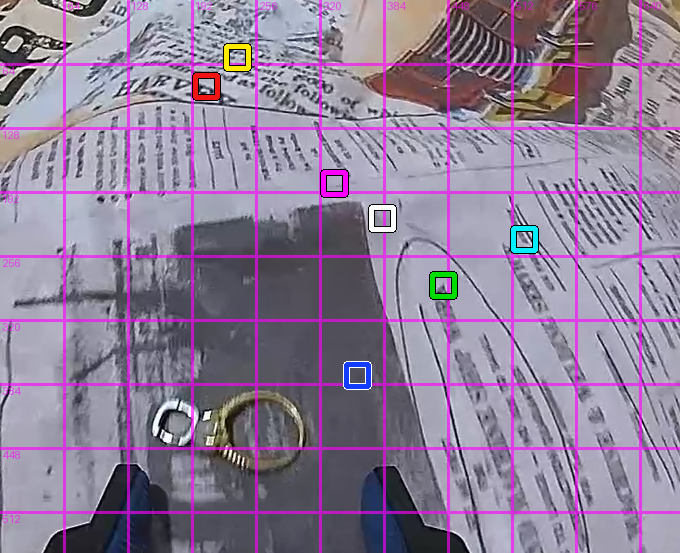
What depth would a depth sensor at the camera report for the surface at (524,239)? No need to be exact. Close to 18 centimetres.
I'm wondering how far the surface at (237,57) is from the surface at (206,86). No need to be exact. roughly 5 centimetres
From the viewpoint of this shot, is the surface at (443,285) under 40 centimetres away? yep
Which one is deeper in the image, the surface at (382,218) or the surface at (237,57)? Looks like the surface at (237,57).
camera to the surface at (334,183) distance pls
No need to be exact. Close to 17 centimetres.
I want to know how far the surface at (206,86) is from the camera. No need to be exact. 19 centimetres, roughly.
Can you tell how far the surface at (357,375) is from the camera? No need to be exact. Close to 14 centimetres.
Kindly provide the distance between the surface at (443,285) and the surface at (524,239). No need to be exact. About 4 centimetres apart.
